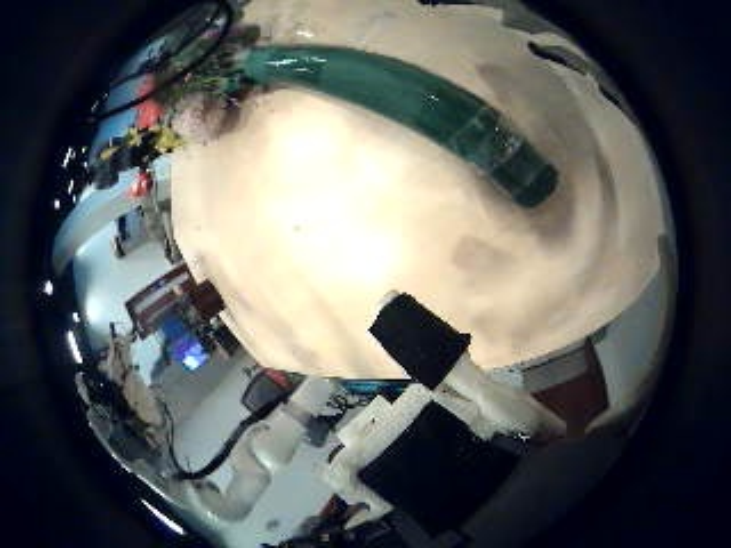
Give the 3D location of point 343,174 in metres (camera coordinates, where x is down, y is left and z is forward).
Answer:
(-0.078, 0.013, 0.129)

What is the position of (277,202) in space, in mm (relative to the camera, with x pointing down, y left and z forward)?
(-75, 91, 172)

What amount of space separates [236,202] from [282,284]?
0.14 m

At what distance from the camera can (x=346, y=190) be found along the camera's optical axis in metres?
0.14

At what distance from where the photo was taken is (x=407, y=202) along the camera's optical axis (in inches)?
4.70

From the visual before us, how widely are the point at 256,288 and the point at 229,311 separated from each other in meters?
0.32

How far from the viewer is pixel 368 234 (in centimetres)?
14.6

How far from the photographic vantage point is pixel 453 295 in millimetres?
137

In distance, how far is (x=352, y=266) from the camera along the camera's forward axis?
0.17m

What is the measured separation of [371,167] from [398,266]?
0.273 feet

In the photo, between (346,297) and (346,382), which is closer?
(346,297)

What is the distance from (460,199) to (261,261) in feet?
0.85

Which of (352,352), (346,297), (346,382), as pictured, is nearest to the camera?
(346,297)

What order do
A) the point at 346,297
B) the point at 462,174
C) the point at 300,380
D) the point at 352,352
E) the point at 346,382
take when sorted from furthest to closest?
1. the point at 300,380
2. the point at 346,382
3. the point at 352,352
4. the point at 346,297
5. the point at 462,174

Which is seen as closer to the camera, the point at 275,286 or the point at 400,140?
the point at 400,140

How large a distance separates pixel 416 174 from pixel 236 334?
0.82 meters

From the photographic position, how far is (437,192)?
0.11m

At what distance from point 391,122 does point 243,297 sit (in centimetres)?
42.1

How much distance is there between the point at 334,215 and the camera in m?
0.15

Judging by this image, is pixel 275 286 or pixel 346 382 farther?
pixel 346 382

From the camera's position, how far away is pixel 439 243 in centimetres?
12.3

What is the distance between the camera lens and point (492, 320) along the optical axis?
0.428 feet

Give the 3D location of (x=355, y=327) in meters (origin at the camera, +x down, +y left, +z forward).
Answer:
(0.074, 0.006, 0.214)
